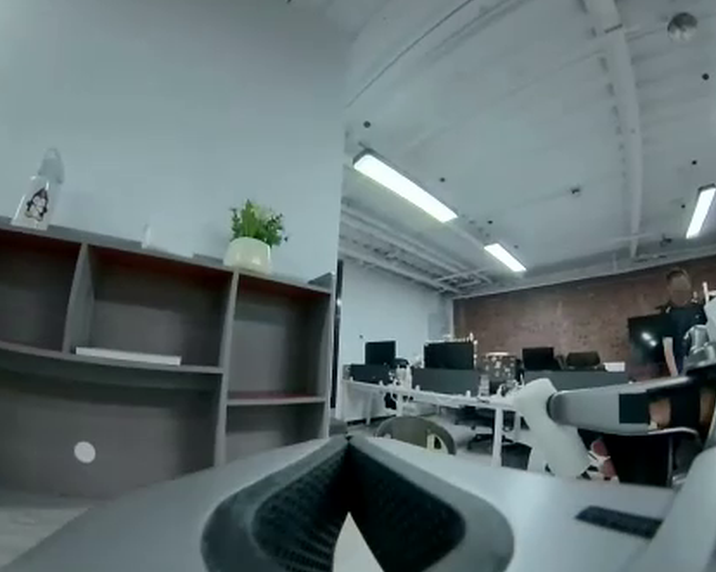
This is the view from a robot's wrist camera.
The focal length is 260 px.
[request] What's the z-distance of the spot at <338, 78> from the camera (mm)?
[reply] Roughly 1080 mm.
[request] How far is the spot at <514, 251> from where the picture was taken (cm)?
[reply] Roughly 401.4 cm.
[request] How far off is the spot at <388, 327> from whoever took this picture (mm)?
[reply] Roughly 4562 mm.
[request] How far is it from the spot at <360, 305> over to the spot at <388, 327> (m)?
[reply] Roughly 0.702 m.
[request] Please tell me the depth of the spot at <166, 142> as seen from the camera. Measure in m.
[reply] Roughly 0.561 m.
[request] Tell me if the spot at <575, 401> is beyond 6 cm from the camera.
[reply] Yes.
